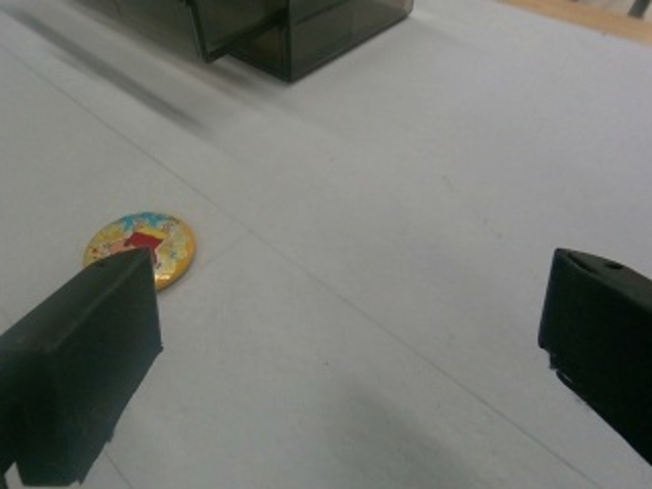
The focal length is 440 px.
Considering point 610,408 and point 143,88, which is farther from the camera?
point 143,88

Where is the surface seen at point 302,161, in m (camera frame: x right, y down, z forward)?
(-0.012, -0.042, 0.223)

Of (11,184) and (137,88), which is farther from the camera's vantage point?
(137,88)

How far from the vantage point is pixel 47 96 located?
25.8 centimetres

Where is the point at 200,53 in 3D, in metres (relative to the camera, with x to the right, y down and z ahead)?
(-0.061, -0.092, 0.211)

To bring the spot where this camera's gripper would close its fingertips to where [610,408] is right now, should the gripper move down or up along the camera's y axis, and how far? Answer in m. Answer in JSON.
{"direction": "down", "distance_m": 0.022}

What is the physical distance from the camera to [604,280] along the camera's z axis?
7.9 cm

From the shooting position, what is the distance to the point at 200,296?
171 mm

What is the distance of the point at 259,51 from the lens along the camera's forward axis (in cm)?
26.6

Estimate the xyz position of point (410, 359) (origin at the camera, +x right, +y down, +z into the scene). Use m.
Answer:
(0.030, 0.041, 0.158)

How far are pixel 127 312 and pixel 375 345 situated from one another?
0.101 meters

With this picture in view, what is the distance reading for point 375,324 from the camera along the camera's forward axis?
0.166m

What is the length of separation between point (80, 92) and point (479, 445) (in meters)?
0.278

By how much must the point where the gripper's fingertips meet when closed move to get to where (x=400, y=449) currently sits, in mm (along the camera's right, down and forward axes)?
(19, 57, 26)

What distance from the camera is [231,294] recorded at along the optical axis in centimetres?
17.2

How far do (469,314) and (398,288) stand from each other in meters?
0.028

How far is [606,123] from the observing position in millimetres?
254

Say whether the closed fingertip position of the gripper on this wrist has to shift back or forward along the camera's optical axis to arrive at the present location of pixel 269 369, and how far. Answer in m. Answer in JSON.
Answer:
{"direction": "forward", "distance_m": 0.040}

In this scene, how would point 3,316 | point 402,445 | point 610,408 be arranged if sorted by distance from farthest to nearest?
point 3,316, point 402,445, point 610,408

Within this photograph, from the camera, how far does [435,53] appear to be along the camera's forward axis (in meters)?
0.299

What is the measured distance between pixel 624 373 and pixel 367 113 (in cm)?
20.3

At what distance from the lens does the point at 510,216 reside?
20.4 centimetres

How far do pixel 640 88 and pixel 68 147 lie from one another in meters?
0.337

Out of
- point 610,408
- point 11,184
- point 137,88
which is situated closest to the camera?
point 610,408

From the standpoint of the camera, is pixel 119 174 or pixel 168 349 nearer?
pixel 168 349

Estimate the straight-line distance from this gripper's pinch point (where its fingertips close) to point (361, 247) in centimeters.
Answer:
7.8

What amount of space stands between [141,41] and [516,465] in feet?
1.069
